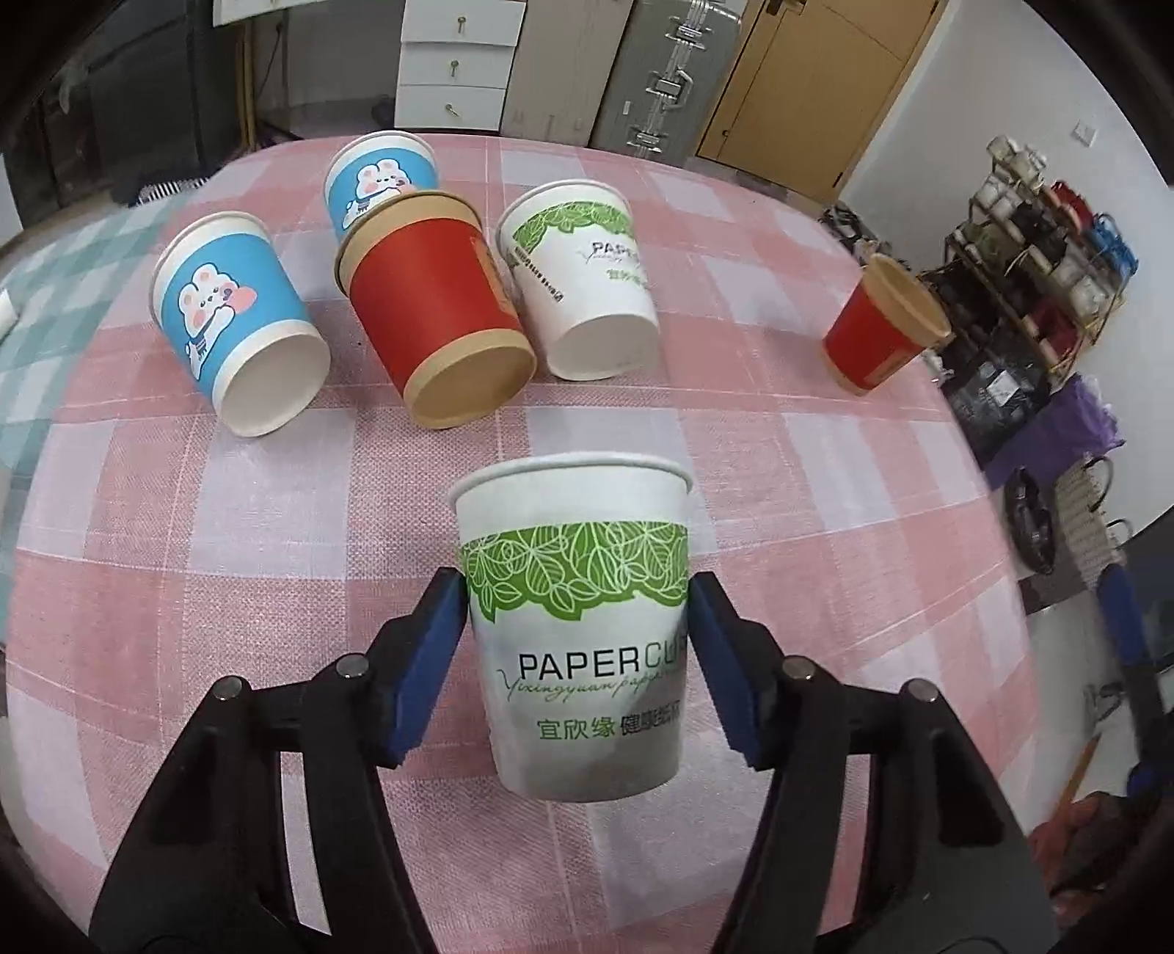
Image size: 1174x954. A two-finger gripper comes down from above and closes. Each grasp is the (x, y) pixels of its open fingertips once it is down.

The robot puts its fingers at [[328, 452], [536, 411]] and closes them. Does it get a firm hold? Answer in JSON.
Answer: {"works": false, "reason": "slips"}

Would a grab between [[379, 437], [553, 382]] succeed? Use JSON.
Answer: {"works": false, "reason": "off_balance"}

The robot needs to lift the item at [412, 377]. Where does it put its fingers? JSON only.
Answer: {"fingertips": [[341, 332], [518, 291]]}

